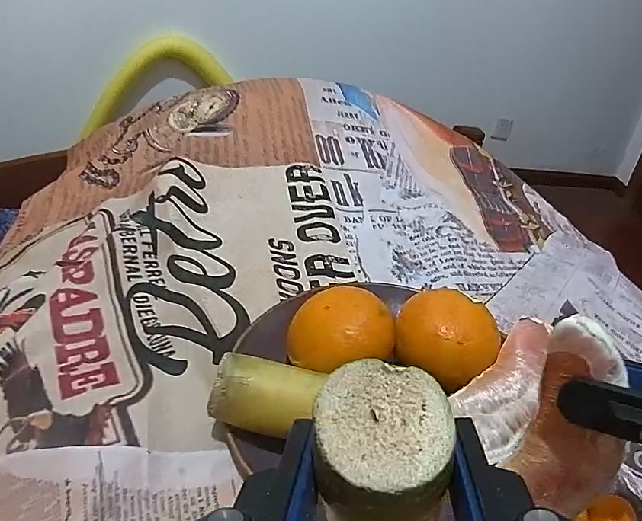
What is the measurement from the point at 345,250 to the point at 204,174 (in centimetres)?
17.1

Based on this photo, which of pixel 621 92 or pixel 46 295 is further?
pixel 621 92

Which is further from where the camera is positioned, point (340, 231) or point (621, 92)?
point (621, 92)

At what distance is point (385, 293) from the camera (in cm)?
33.2

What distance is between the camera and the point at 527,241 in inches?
18.38

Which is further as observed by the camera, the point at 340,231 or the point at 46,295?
the point at 340,231

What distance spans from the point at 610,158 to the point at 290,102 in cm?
209.6

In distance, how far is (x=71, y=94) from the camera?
1.225 metres

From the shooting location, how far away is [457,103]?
5.389 ft

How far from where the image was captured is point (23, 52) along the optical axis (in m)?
1.087

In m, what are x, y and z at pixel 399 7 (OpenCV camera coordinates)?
(0.226, -0.828, 1.354)

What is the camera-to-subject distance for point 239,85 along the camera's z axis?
2.037ft

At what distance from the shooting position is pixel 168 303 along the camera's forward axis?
33.2cm

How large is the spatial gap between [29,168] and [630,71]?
2.272 metres

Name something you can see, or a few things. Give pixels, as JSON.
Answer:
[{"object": "plate", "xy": [263, 464]}]

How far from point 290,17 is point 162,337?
127.9 cm

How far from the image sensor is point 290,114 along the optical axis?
0.577 meters

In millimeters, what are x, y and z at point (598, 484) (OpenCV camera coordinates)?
(108, 87, 145)
